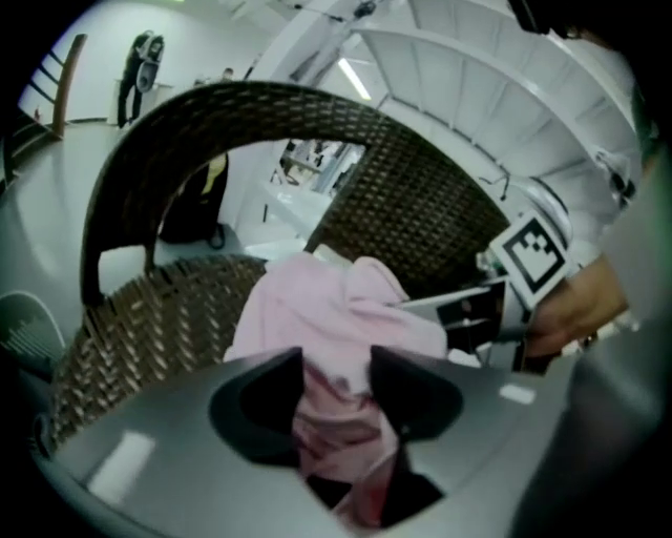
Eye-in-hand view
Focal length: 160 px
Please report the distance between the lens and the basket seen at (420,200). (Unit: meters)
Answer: Approximately 0.231 m.
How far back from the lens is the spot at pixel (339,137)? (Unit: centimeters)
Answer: That's 18.7 cm.
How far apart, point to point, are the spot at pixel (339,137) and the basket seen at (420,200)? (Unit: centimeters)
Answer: Roughly 15.9 cm in a straight line.
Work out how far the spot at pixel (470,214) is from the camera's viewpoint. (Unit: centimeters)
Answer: Maybe 22.5 cm.
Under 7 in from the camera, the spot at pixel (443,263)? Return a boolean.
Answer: False
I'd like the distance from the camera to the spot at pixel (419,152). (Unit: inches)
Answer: Looks like 8.2 in.
